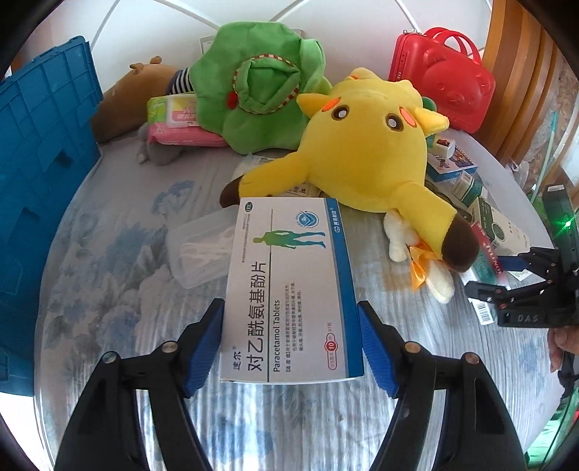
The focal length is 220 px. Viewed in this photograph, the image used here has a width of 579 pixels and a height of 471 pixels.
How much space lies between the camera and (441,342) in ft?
0.582

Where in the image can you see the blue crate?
(42, 174)

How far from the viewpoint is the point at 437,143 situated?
0.873ft

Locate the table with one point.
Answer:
[108,289]

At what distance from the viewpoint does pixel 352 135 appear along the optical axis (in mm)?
182

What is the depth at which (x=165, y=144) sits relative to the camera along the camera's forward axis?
0.286 metres

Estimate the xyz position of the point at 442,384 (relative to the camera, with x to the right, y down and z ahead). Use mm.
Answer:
(59, 53, 57)

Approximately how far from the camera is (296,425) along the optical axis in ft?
0.475

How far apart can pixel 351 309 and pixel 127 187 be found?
373 millimetres

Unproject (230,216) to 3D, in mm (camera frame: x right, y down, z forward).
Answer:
(-69, -34, 256)

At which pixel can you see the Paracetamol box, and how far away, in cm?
[289, 286], 13.3 cm

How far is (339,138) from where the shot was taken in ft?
0.621

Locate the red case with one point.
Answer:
(445, 79)

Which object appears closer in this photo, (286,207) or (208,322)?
(208,322)

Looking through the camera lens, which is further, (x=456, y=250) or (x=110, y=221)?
(x=110, y=221)

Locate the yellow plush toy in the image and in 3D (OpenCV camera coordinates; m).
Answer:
(365, 152), at (0.070, -0.085, 0.183)

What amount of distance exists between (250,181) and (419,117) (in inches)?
8.22

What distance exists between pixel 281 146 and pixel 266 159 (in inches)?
1.78

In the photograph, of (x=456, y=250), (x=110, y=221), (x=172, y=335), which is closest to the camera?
(x=456, y=250)

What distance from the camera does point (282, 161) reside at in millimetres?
217

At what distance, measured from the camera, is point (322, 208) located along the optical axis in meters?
0.160

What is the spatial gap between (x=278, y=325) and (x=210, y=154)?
30.4 centimetres
